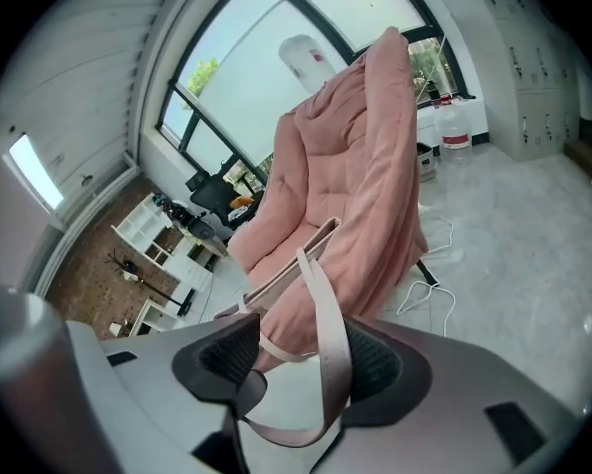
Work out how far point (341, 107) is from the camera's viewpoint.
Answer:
Maybe 33.9 centimetres.
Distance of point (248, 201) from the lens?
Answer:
Its depth is about 164.3 centimetres.
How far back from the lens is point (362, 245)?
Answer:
That's 19.8 centimetres.
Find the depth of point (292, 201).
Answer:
I'd estimate 66.7 centimetres.
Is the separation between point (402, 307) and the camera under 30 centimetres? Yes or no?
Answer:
no
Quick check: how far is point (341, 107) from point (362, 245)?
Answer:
They're about 39.9 centimetres apart.
